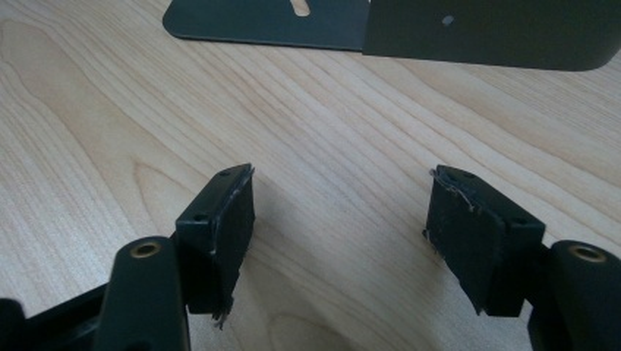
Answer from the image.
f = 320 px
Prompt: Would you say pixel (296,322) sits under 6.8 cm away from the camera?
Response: No.

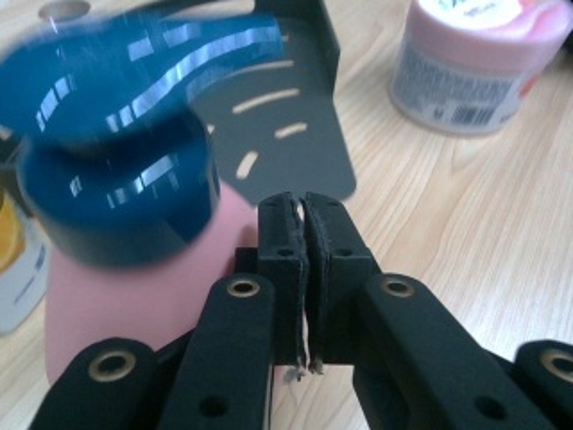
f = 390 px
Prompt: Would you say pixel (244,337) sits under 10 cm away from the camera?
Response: Yes.

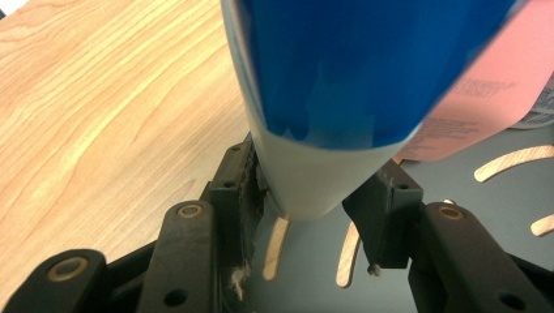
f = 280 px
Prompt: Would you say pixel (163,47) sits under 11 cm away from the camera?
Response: No.

